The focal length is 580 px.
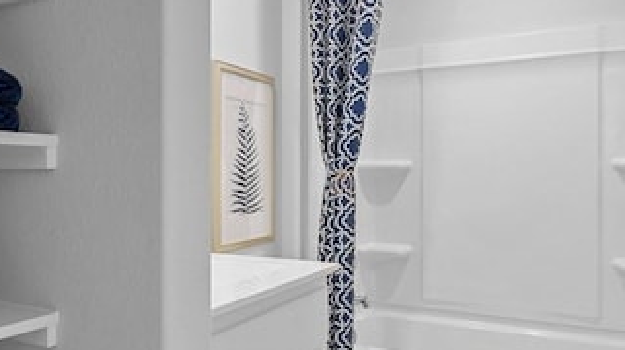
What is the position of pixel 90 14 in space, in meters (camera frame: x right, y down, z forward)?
(-0.37, -0.27, 0.93)

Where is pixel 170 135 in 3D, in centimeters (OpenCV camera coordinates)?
(-23, -6, 90)

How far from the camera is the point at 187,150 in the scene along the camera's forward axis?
95 cm

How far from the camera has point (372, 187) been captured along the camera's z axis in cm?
345

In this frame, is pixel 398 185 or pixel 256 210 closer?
pixel 256 210

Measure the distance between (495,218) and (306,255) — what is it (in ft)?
3.37

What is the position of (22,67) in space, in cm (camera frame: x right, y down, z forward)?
(-52, -19, 100)

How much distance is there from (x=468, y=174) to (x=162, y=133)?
102 inches

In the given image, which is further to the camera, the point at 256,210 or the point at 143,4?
the point at 256,210

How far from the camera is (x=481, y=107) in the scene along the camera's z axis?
3.22 m

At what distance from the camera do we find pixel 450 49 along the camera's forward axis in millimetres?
3247

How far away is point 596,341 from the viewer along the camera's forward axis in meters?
2.98

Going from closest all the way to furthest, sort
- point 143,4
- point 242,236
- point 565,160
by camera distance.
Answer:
1. point 143,4
2. point 242,236
3. point 565,160

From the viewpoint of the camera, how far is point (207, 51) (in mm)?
996

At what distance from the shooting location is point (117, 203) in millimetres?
914

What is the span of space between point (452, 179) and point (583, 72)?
0.82 m

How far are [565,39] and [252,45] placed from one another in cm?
157

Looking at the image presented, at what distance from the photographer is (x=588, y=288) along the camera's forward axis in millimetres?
3038

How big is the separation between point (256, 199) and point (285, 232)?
0.33 meters

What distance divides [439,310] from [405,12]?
1684mm

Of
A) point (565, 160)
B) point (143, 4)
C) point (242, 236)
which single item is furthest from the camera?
point (565, 160)

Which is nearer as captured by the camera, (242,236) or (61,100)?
(61,100)

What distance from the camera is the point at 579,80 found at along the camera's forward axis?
304 centimetres
